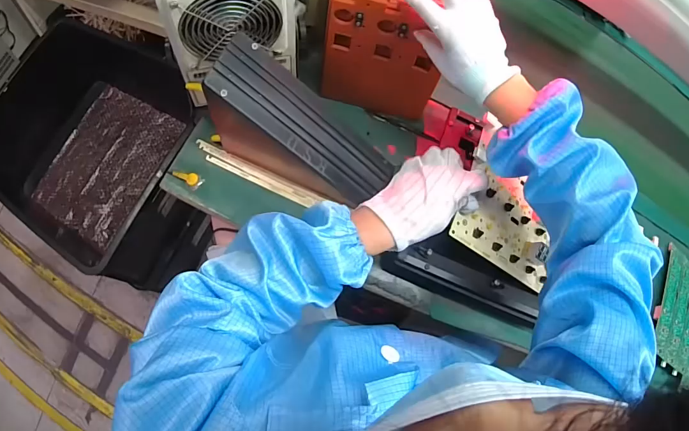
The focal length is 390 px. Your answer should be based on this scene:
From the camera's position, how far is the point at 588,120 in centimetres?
63.8

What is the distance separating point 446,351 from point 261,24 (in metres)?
0.390

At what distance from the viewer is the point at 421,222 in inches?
14.67

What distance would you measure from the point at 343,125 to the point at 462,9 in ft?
0.706

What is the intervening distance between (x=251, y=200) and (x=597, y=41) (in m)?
0.853

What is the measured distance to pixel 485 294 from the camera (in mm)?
476

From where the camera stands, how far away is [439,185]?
37.6 centimetres

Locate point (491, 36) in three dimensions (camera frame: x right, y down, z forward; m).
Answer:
(0.153, -0.174, 0.346)

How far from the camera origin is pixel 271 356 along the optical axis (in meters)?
0.316

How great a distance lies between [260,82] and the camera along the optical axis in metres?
0.403

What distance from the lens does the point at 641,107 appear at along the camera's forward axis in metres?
0.688

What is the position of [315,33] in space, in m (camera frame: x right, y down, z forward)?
(-0.040, -0.272, 0.544)

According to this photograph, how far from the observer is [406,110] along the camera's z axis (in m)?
0.551

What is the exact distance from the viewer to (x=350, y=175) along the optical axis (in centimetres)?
47.6

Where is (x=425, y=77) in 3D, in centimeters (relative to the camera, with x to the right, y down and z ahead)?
(11.0, -18.0, 49.1)

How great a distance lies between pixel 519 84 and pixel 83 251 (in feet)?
3.374
